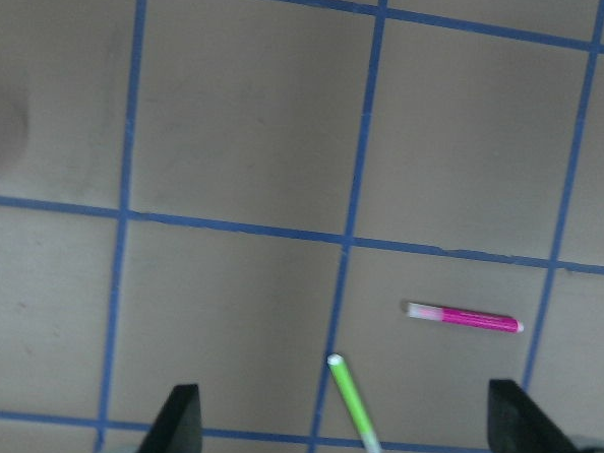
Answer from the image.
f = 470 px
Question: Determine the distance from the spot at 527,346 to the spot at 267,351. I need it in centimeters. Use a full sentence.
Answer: A straight line from the spot at 527,346 to the spot at 267,351 would be 30.3 centimeters long.

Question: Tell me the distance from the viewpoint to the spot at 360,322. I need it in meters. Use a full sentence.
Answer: From where the picture was taken, the spot at 360,322 is about 0.533 meters away.

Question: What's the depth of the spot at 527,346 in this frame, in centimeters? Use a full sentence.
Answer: From the viewpoint of this photo, the spot at 527,346 is 55.3 centimeters away.

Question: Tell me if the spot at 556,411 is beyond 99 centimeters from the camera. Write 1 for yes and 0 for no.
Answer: 0

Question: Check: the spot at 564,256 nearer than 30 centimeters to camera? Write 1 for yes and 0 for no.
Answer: 0

